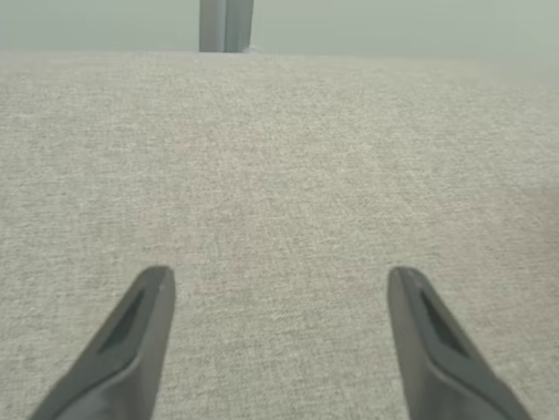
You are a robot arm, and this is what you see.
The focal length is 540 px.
farther from camera (the point at x=156, y=297 vs the point at x=381, y=71):
The point at x=381, y=71
farther from camera (the point at x=483, y=152 vs the point at x=183, y=264):
The point at x=483, y=152
farther from camera (the point at x=34, y=262 vs the point at x=344, y=238):
The point at x=344, y=238
